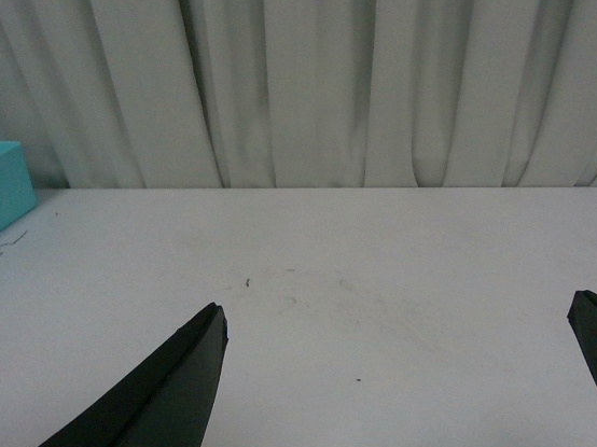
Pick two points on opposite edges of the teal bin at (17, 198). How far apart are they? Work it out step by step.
True span ≈ 10.7 cm
Edges: (18, 142), (18, 218)
Apparent span = 218 - 142 = 76 px
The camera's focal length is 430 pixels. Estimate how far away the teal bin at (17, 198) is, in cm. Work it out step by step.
Depth = focal length · true span / apparent span = 430 · 10.7 / 76 = 60.5 cm
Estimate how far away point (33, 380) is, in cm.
39.0
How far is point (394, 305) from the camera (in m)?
0.469
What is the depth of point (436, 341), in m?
0.424
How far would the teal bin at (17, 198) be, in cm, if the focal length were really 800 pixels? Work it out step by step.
Depth = focal length · true span / apparent span = 800 · 10.7 / 76 = 112.6 cm
